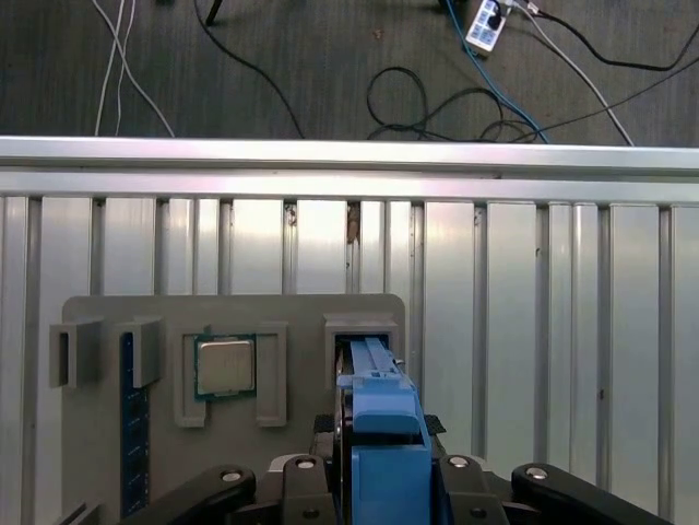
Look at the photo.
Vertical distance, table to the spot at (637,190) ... 0 inches.
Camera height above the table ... 11 inches.
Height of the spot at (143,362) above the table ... 1 inch.
